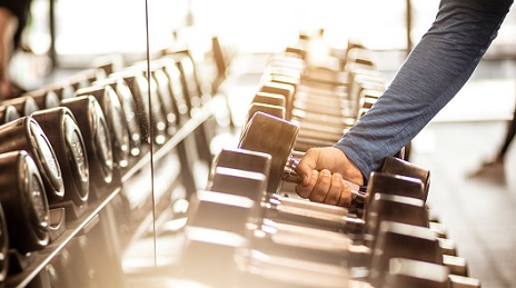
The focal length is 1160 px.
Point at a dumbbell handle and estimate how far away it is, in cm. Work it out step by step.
Pixel: (298, 179)
Endpoints: (285, 168), (365, 196)
Size in pixels = √((365 - 285)² + (196 - 168)²) = 85 px
Real size ≈ 12.1 cm
Distance = focal length · real size / size in pixels = 1160 · 12.1 / 85 = 165.1 cm
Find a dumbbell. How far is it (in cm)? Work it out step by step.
Pixel: (297, 236)
Endpoints: (190, 214), (462, 267)
Size in pixels = √((462 - 190)² + (267 - 214)²) = 277 px
Real size ≈ 32.4 cm
Distance = focal length · real size / size in pixels = 1160 · 32.4 / 277 = 135.7 cm
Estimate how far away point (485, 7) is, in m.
1.64
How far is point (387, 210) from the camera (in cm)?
139.8
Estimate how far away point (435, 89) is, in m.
1.69
